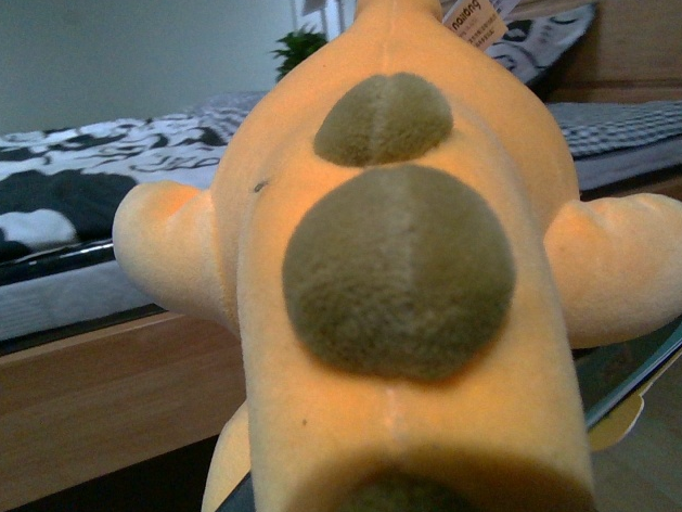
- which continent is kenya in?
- kenya is in africa.
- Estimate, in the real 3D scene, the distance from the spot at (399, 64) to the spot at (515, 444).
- Around 8.7 centimetres
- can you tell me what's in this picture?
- a close-up of a plush toy with fuzzy round patches, with a bed and a bit of green plant in the background.
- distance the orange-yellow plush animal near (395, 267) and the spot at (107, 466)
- Around 5.6 centimetres
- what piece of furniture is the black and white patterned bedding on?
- on the bed
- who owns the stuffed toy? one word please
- unknown
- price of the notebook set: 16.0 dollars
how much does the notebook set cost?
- the notebook set costs 16.0 dollars.
